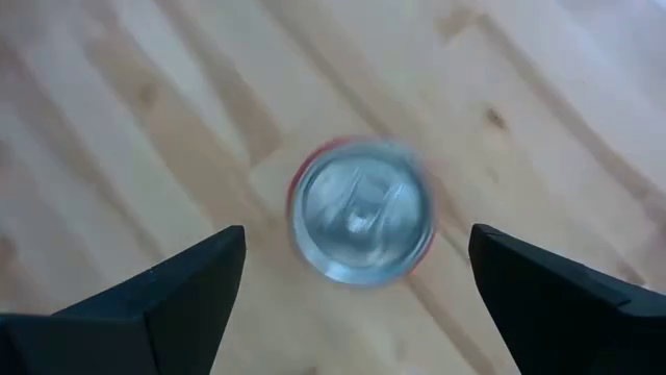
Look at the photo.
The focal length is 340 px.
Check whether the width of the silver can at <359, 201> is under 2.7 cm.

no

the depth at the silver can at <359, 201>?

approx. 12.9 cm

